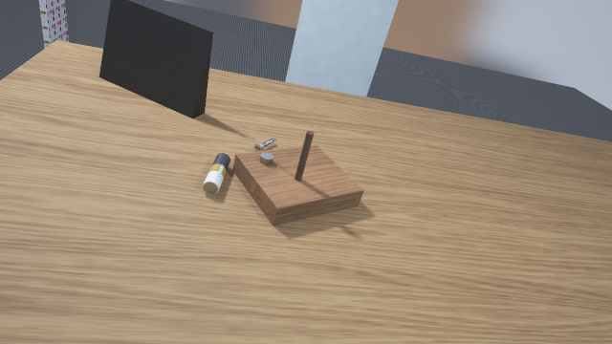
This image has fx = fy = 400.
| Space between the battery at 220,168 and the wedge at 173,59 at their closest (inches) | 4 |
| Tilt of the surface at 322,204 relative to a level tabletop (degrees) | 90 |
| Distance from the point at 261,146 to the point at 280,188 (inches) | 4 |
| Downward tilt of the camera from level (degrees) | 32 |
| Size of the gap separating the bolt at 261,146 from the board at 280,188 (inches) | 1 |
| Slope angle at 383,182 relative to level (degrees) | 0 |
